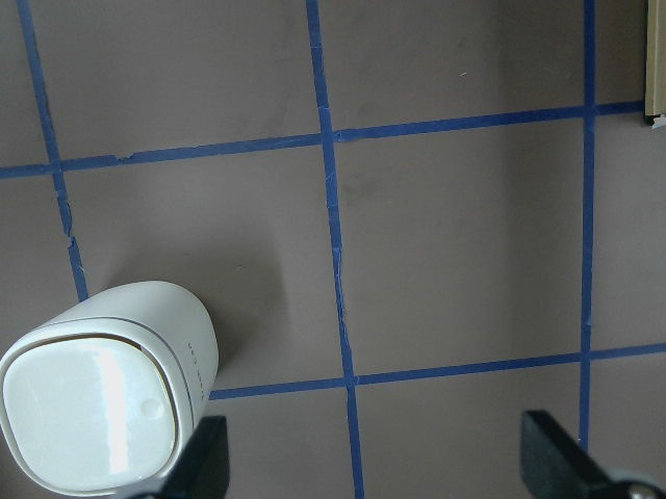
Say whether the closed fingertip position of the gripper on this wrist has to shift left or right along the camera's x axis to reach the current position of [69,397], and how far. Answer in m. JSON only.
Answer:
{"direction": "left", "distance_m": 0.196}

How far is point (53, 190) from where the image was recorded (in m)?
0.429

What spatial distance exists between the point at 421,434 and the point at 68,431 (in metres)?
0.326

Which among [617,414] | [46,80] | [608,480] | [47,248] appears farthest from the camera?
[617,414]

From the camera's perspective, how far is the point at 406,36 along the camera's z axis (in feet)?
1.355

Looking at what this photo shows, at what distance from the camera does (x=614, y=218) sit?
0.454m

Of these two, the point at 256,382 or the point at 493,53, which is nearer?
the point at 493,53

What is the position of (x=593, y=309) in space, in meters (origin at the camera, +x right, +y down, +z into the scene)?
(0.250, 0.062, 0.473)

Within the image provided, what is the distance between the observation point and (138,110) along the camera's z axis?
41.9 cm

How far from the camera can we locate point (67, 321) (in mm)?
328

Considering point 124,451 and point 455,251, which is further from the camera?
point 455,251

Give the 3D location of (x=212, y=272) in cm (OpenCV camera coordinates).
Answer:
(-11.9, 2.5, 45.3)

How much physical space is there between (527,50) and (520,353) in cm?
28.6

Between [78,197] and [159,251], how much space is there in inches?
3.36

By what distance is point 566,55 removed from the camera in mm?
420

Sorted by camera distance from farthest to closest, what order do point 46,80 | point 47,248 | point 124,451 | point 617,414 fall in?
point 617,414 → point 47,248 → point 46,80 → point 124,451

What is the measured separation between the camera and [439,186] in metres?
0.442

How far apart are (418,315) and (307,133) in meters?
0.203

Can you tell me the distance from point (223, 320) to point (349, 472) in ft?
0.688

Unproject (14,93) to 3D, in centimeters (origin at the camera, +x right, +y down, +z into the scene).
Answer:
(-27.9, -13.2, 40.9)

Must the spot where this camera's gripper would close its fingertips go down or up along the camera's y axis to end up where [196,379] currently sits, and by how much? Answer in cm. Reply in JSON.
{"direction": "down", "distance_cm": 4.3}

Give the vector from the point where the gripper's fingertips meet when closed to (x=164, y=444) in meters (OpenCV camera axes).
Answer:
(-0.134, 0.080, 0.180)

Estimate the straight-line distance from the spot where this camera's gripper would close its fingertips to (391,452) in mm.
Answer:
377

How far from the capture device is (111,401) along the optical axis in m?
0.330

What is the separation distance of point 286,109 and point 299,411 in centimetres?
29.4

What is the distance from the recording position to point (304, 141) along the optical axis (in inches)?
16.92
